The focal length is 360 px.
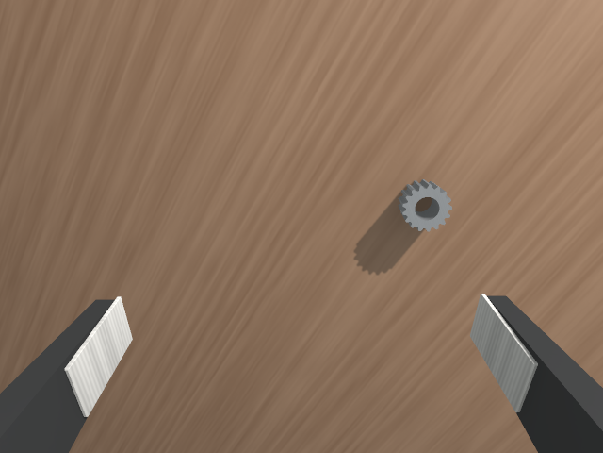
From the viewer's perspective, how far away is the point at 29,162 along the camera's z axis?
0.24m

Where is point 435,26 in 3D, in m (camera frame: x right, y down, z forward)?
(0.071, -0.105, 0.191)

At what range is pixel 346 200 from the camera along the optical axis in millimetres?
222

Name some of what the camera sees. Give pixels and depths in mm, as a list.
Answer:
- gear [430,213]: 208 mm

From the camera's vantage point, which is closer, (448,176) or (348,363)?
(448,176)

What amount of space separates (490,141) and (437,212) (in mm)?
51

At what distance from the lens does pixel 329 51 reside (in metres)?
0.20

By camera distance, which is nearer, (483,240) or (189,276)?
(483,240)

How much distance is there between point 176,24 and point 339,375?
0.25m

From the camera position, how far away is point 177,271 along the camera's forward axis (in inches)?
9.91

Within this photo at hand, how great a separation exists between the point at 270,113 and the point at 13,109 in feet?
0.56

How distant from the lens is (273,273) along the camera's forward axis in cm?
24.2

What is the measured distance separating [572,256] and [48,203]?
13.37 inches

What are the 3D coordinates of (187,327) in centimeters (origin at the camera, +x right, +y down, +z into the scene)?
(-8.3, 7.4, 26.3)

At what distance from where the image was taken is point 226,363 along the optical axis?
0.27m

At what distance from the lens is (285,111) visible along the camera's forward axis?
21.3 cm

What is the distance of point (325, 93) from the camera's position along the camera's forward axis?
207mm

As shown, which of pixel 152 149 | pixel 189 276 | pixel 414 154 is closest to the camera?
pixel 414 154
